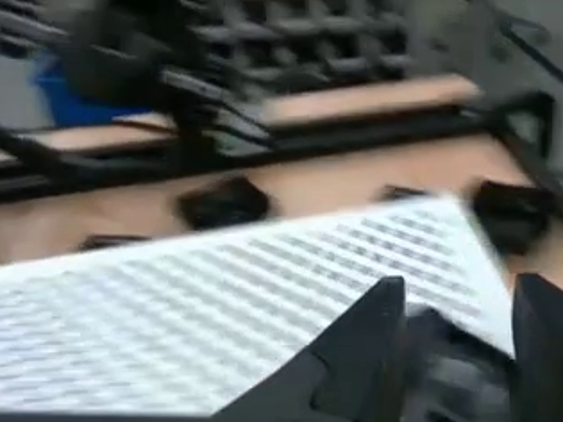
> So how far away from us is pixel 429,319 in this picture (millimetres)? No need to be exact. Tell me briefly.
About 226 mm.
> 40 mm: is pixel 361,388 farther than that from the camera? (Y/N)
Y
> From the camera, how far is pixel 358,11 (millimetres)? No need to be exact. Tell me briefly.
It's 2675 mm away.
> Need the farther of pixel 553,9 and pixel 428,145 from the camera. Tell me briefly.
That's pixel 553,9.
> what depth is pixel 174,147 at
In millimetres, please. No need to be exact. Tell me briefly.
I'd say 693 mm.
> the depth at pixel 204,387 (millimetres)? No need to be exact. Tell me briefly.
About 258 mm.
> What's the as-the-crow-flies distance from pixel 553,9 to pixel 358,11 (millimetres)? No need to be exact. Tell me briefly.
Somewhere around 1777 mm.
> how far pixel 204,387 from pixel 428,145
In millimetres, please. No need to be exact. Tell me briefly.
Close to 510 mm.
